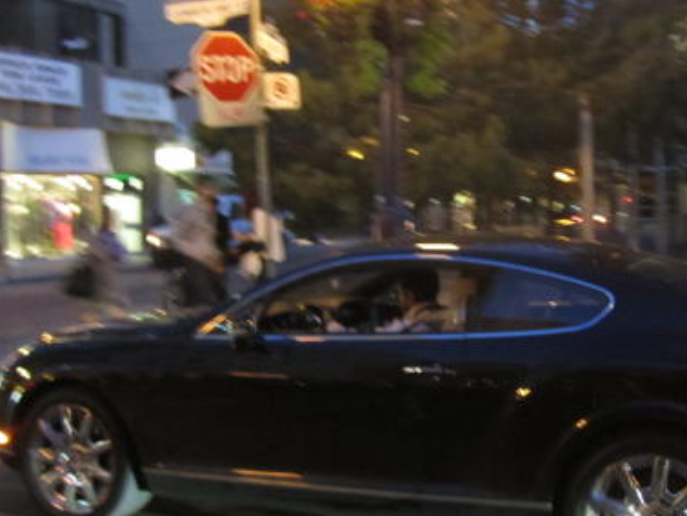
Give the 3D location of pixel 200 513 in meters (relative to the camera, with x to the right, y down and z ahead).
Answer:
(-0.79, 1.42, 5.55)

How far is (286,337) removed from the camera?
4.80 metres

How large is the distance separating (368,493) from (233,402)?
2.66 feet

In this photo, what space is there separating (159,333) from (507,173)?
953 centimetres

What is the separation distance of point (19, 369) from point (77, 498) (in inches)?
30.9

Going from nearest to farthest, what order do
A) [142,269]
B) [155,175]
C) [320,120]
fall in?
[320,120] < [142,269] < [155,175]

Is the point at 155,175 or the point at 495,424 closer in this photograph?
the point at 495,424

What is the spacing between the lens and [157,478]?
5.11 metres

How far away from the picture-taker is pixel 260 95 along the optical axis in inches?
349

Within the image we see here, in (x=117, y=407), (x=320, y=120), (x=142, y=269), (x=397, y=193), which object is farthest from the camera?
(x=142, y=269)

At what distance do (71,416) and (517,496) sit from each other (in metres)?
2.46

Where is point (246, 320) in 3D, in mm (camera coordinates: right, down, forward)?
(-477, 310, 4910)

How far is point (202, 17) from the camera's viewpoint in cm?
914

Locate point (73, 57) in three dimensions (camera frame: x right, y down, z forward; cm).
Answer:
(-859, -643, 3211)

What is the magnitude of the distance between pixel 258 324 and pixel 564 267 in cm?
153

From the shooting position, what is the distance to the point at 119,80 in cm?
3160

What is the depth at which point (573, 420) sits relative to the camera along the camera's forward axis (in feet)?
13.4

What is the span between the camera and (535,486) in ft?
13.7

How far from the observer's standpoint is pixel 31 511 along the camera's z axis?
18.6 feet

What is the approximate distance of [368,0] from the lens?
8426 millimetres

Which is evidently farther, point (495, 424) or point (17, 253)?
point (17, 253)

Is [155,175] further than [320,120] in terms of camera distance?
Yes

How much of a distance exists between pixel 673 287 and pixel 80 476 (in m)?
3.21
